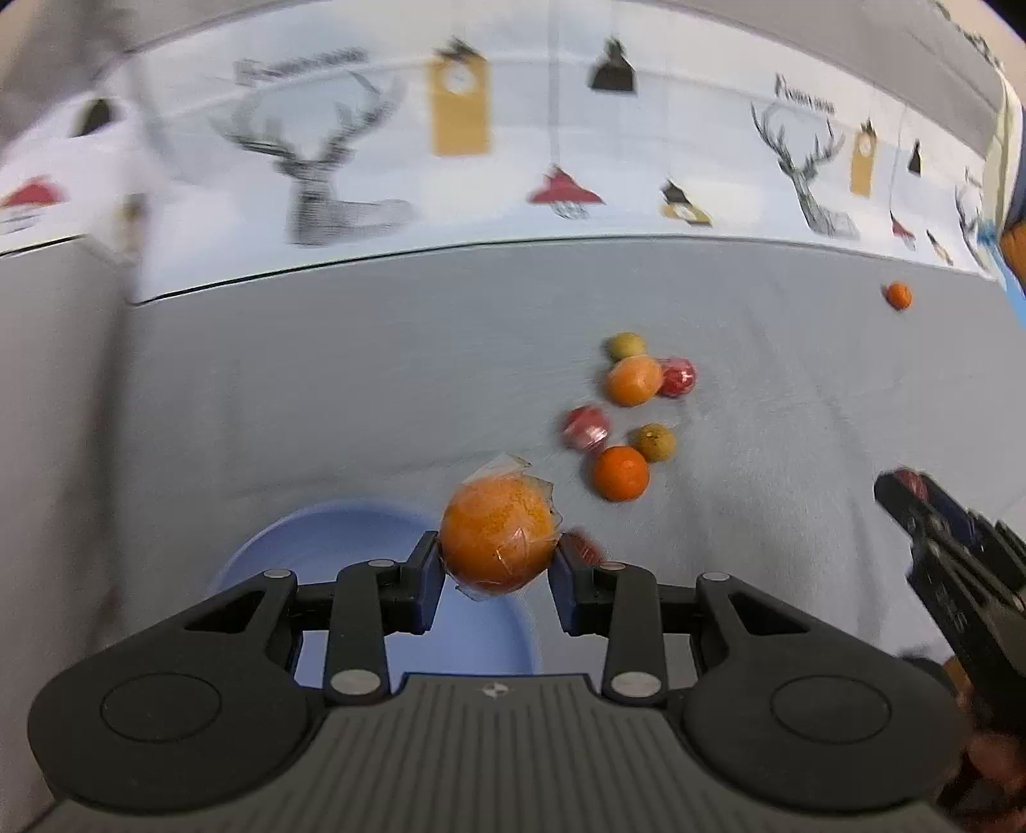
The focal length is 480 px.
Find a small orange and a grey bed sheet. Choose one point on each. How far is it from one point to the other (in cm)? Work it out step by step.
Small orange: at (621, 470), depth ≈ 30.4 cm
Grey bed sheet: at (386, 377), depth ≈ 34.4 cm
Offset in the image plane ≈ 17.5 cm
Depth offset = 34.4 − 30.4 = 4.0 cm
Total distance = √(offset in the image plane² + depth offset²) = √(17.5² + 4.0²) = 18.0 cm
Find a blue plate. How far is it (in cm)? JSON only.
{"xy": [475, 637], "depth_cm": 26.1}
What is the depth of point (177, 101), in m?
0.308
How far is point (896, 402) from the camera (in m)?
0.379
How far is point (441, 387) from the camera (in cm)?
34.4
